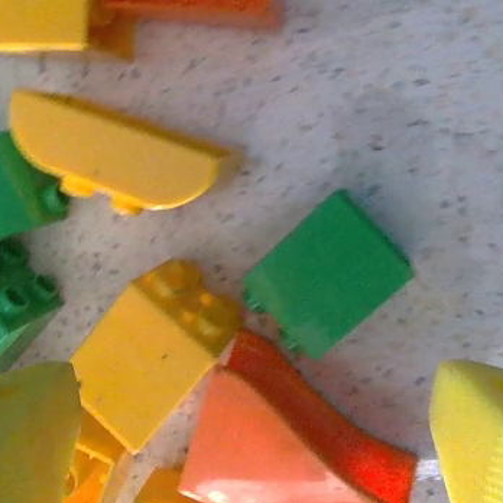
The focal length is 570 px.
Q: Measuring distance in pixels from the image's bottom edge, which of the green flat brick seen at (327, 272) or the yellow studded brick seen at (153, 354) is farther?
A: the green flat brick
Q: If the green flat brick seen at (327, 272) were exchanged with the yellow studded brick seen at (153, 354), would the green flat brick seen at (327, 272) have to travel rightward in the camera's view?
A: no
Q: To nest the green flat brick seen at (327, 272) onto the yellow studded brick seen at (153, 354), which horizontal direction must the green flat brick seen at (327, 272) move as the camera sees it: right or left?
A: left
